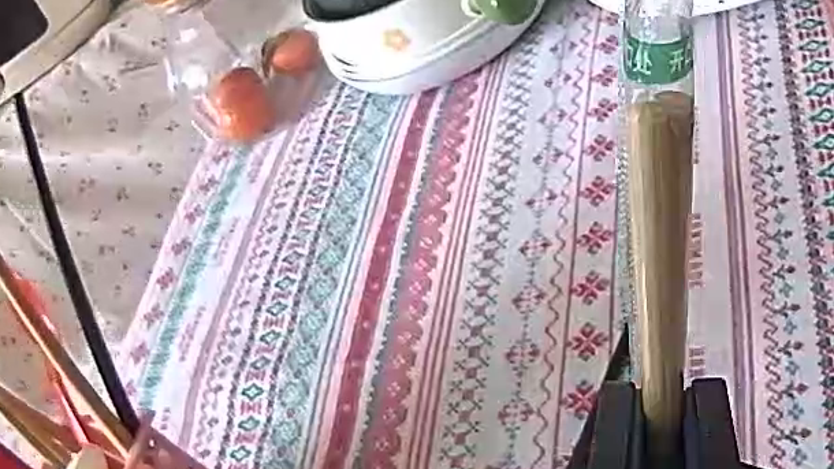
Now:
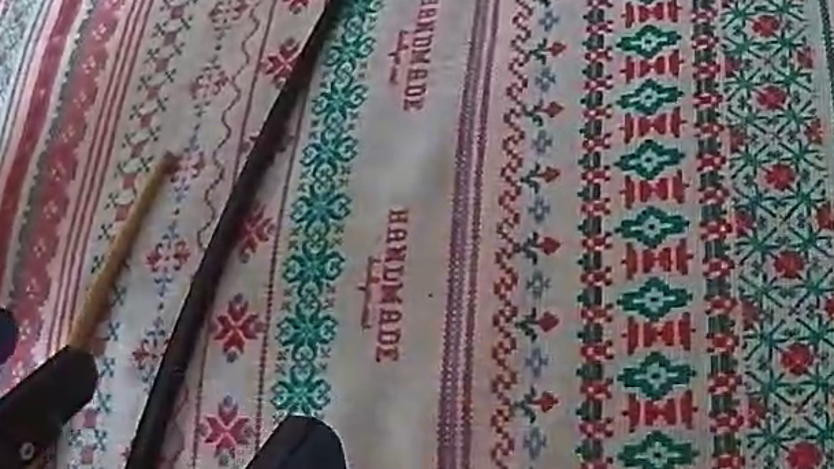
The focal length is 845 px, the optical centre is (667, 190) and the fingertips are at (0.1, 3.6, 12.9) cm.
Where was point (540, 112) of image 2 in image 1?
[795, 436]
